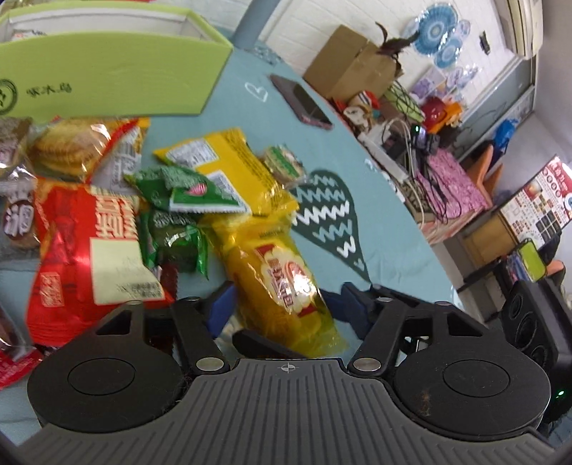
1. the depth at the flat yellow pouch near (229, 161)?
217 mm
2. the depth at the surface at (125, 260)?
104 mm
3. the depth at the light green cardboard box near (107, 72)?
164 mm
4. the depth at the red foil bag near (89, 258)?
92 mm
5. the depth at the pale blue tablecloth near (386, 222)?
371 mm
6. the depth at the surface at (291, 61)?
803 mm
